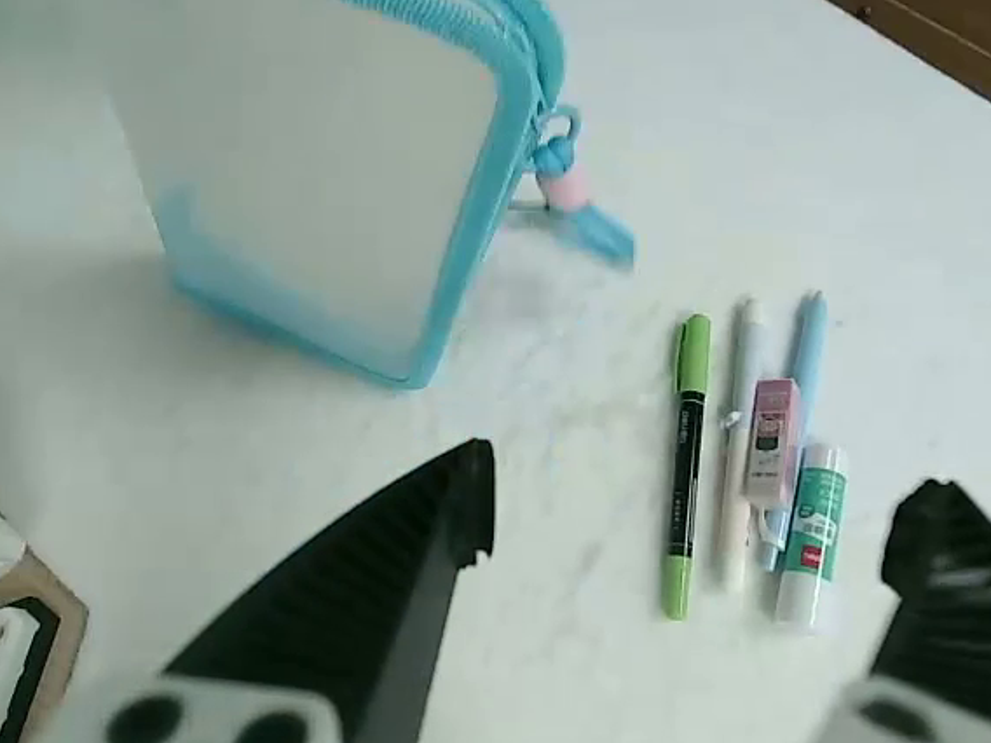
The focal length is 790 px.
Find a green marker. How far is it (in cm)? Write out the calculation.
Location: (693, 340)
Opposite edges: (677, 620), (694, 317)
Size in pixels = √((694 − 677)² + (620 − 317)²) = 303 px
Actual size ≈ 14.3 cm
Distance = focal length × actual size ÷ size in pixels = 790 × 14.3 ÷ 303 = 37.3 cm
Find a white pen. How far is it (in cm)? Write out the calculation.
Location: (749, 346)
Opposite edges: (729, 590), (751, 300)
Size in pixels = √((751 − 729)² + (590 − 300)²) = 291 px
Actual size ≈ 14.6 cm
Distance = focal length × actual size ÷ size in pixels = 790 × 14.6 ÷ 291 = 39.6 cm
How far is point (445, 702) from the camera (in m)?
0.318
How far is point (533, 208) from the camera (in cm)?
41.9
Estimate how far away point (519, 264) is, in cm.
40.5
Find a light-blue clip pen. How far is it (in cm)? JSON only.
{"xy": [813, 318], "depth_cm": 40.7}
